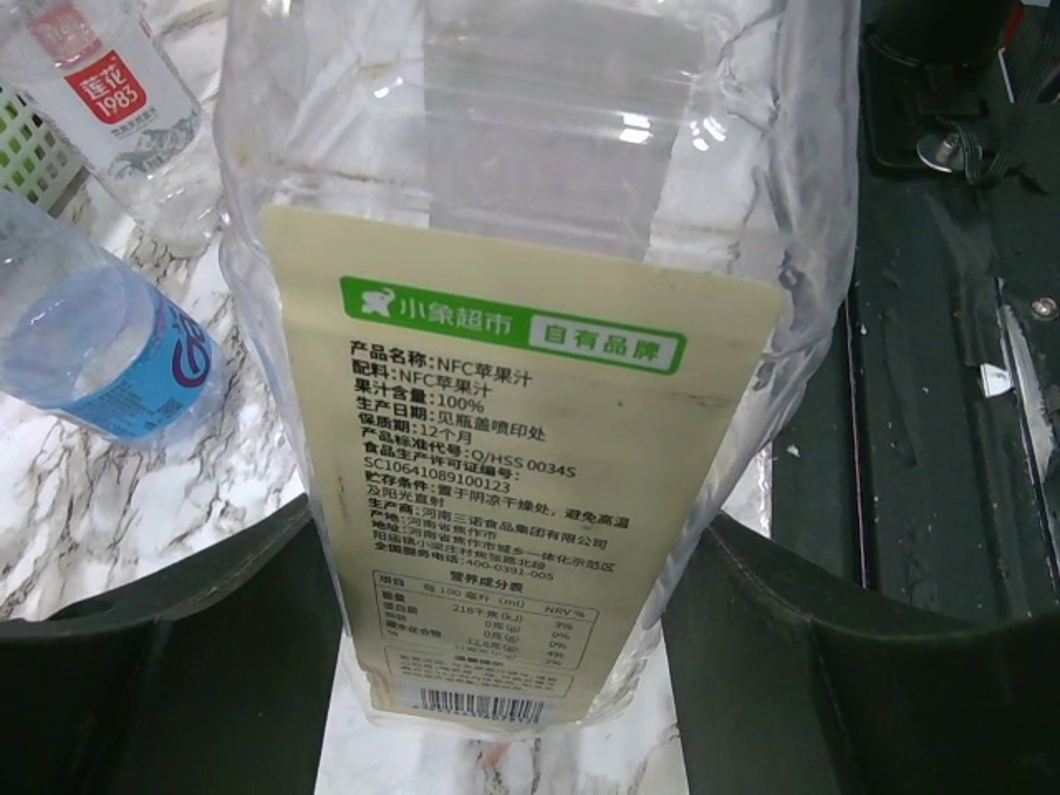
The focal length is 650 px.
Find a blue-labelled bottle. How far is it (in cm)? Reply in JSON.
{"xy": [100, 340], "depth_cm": 23.2}
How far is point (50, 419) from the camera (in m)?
0.315
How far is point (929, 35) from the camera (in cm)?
34.0
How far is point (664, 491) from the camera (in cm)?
8.4
